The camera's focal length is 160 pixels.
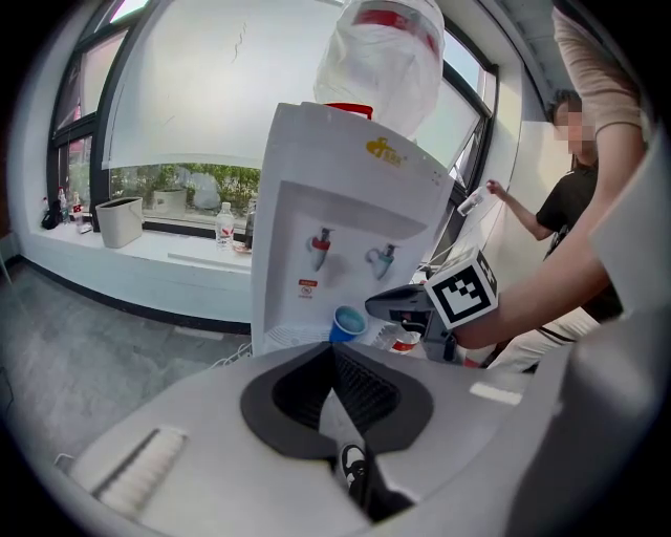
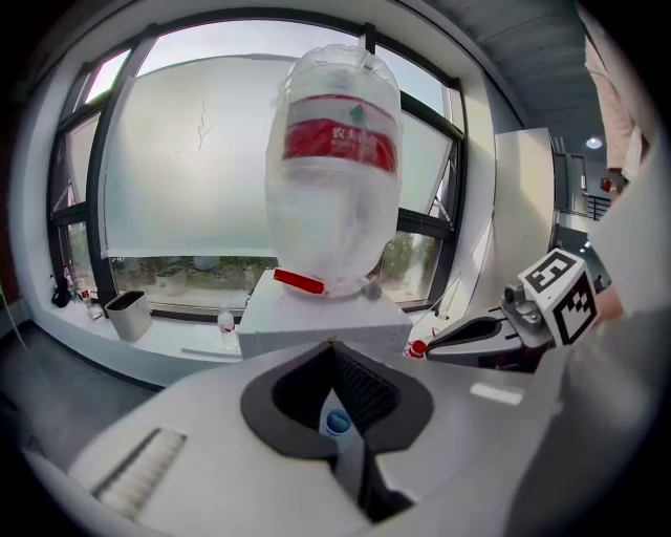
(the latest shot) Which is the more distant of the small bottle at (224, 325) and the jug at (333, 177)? The small bottle.
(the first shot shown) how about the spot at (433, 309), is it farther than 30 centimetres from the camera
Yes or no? No.
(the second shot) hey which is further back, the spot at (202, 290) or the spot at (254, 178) The spot at (202, 290).
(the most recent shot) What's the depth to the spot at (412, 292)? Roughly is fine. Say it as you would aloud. One hundred forty-one centimetres.
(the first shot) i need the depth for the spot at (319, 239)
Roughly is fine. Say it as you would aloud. Twenty-two centimetres.
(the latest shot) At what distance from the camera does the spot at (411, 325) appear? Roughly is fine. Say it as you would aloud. Twenty-six centimetres.
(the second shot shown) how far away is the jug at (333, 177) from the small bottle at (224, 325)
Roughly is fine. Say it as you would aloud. Seventy-two centimetres.
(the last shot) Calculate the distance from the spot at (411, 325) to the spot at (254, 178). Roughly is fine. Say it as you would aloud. Ninety centimetres.
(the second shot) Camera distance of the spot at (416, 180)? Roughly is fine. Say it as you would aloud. One hundred one centimetres.
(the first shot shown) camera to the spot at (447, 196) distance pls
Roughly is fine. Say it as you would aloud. Twenty-two centimetres.
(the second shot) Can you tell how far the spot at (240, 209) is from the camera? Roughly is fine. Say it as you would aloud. Seventy-three centimetres.
